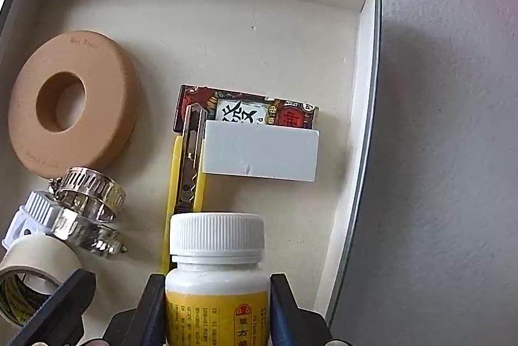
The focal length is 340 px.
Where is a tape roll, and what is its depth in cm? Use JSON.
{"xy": [37, 263], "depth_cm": 14.4}
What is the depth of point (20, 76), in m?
0.167
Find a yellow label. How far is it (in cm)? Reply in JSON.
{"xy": [219, 336], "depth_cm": 9.2}
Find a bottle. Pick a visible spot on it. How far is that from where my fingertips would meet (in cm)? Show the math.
Where the fingertips would meet: pixel (221, 290), depth ≈ 12.9 cm
Bottle: pixel (216, 291), depth ≈ 9.3 cm
Forward = object depth − fingertip depth = 9.3 − 12.9 = -3.6 cm
Right of the fingertips ≈ -0.2 cm
Down from the fingertips ≈ -1.0 cm
Straight-line distance = √(forward² + right² + down²) = √((-3.6)² + (-0.2)² + (-1.0)²) = 3.7 cm
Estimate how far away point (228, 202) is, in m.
0.169
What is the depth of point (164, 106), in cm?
17.0
